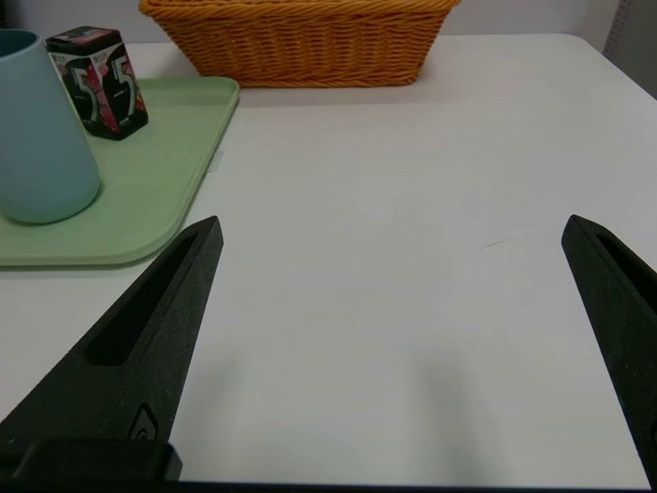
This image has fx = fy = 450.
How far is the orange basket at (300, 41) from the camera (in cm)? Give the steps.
Physical span ≈ 24.6 cm
Opposite edges: (175, 44), (433, 44)
Span in the image = 433 - 175 = 258 px
Distance from the camera = focal length × physical span / span in the image = 450 × 24.6 / 258 = 42.9 cm
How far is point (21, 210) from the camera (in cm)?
28.1
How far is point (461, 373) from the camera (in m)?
0.21
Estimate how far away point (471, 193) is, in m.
0.32
